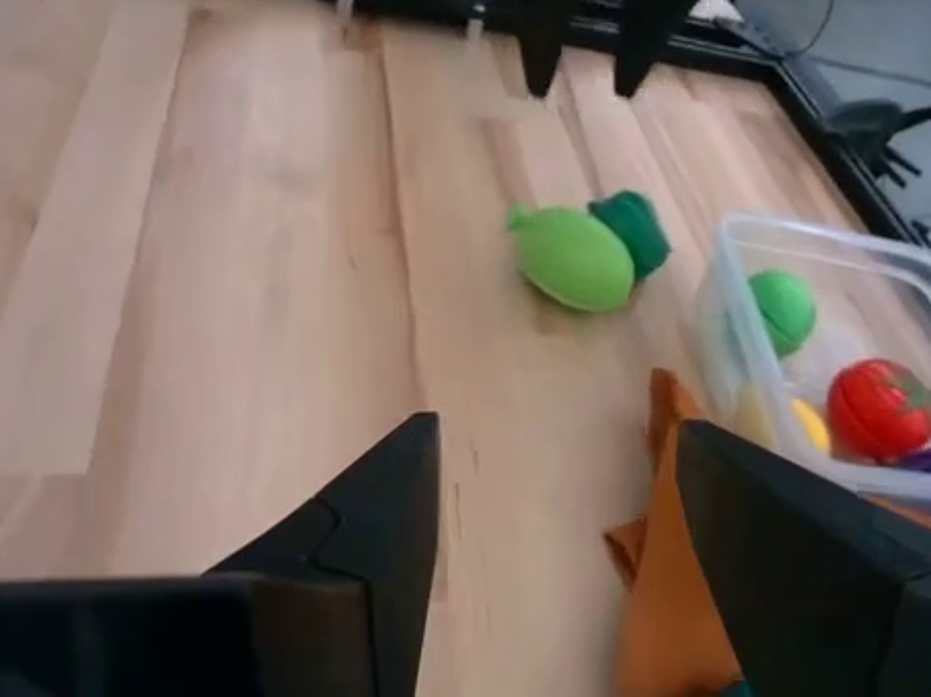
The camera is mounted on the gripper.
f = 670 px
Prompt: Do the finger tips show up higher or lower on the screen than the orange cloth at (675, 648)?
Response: Higher

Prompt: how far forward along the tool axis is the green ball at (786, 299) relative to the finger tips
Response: ~26.1 cm

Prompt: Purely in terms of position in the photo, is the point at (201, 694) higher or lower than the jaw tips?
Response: Lower

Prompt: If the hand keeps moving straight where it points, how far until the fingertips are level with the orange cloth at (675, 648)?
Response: ~9.7 cm

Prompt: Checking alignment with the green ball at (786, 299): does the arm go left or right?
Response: Right

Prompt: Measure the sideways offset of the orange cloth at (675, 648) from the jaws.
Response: Right: 5.9 cm

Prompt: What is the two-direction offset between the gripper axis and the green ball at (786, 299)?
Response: Right: 15.5 cm, down: 5.8 cm

